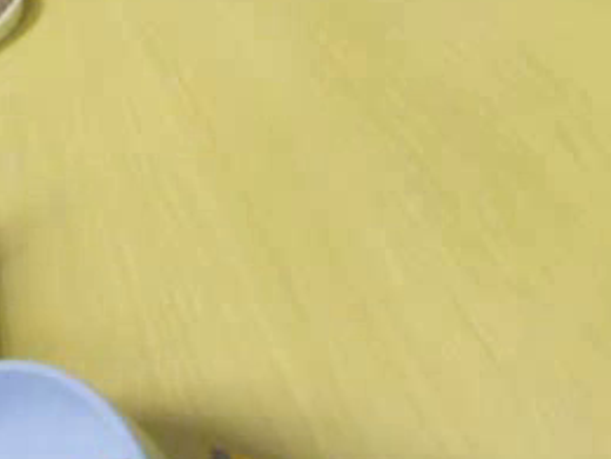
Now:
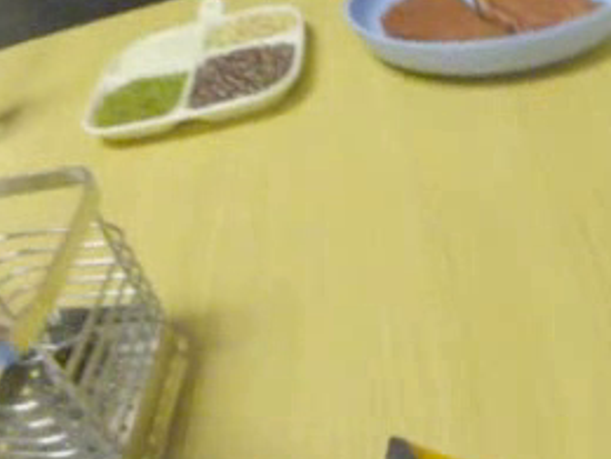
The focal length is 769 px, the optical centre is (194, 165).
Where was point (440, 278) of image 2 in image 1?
[197, 131]
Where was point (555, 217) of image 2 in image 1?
[292, 42]
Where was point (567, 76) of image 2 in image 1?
out of view
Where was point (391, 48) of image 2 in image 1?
out of view
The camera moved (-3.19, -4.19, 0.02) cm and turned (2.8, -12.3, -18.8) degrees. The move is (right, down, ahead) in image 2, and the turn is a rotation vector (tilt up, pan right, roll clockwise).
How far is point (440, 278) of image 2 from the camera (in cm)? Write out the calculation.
In image 1: (197, 131)
Lens distortion: too large to triangulate
Depth ≈ 29.6 cm
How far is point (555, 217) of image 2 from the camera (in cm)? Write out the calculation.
In image 1: (292, 42)
Lens distortion: too large to triangulate
Depth ≈ 29.7 cm
